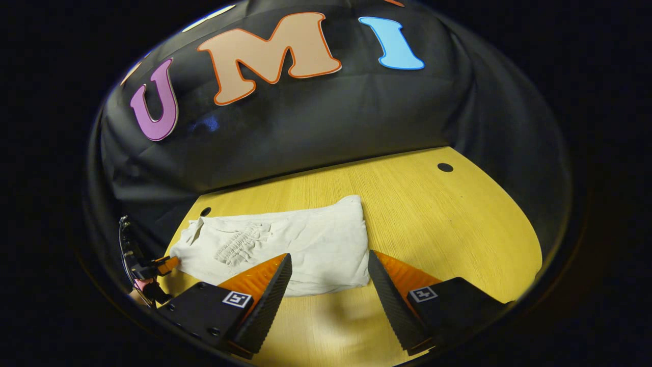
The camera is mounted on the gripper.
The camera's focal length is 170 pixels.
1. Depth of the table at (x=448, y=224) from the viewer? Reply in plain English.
That's 27.0 cm.
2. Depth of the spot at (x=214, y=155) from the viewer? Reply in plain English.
That's 45.7 cm.
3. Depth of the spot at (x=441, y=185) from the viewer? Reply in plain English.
That's 36.5 cm.
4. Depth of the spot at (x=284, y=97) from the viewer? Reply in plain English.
That's 38.1 cm.
